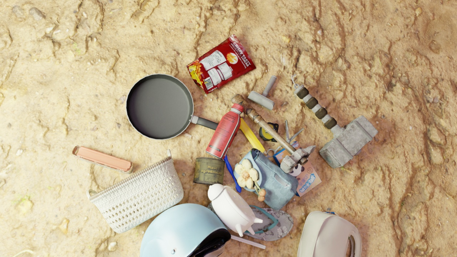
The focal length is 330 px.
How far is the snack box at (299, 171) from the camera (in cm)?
102.1
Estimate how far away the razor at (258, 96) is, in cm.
108.6
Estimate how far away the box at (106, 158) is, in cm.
97.9
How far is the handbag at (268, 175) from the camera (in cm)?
96.8
